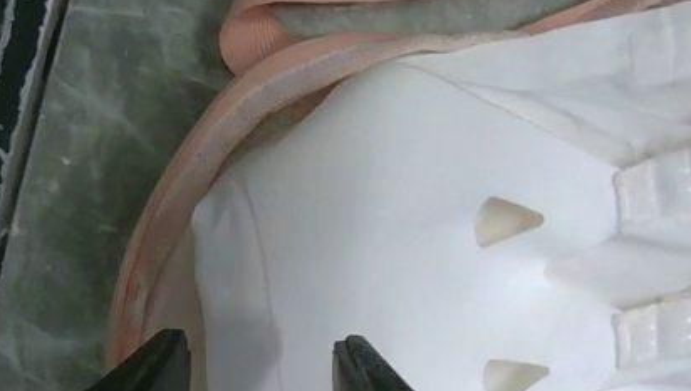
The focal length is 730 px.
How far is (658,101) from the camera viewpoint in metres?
0.23

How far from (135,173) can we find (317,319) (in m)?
0.07

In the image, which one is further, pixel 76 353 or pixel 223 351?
pixel 76 353

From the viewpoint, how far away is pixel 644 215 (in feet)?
0.71

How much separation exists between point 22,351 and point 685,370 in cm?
20.6

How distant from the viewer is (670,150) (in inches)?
8.62

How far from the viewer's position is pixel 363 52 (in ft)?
0.64

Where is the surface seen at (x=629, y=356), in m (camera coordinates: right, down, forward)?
(0.086, 0.050, 0.226)

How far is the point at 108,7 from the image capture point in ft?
0.61

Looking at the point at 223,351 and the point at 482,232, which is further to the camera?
the point at 482,232

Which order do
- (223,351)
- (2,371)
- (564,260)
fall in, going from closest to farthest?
(223,351), (2,371), (564,260)

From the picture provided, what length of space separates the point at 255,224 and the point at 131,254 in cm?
3.0

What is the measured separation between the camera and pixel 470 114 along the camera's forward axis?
18.4 centimetres

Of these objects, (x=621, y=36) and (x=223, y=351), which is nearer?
(x=223, y=351)

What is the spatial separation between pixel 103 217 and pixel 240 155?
0.153 ft

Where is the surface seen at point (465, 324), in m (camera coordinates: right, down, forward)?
(0.033, 0.036, 0.201)

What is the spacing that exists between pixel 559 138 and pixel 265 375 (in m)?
0.10

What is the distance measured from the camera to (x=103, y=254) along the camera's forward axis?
0.644 feet

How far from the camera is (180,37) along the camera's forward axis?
195 mm

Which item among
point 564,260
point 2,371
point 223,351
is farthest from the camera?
point 564,260

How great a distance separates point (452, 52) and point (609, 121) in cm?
5.0

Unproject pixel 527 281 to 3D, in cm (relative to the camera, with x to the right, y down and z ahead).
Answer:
(5.2, 2.5, 21.1)

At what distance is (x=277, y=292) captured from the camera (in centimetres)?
16.6
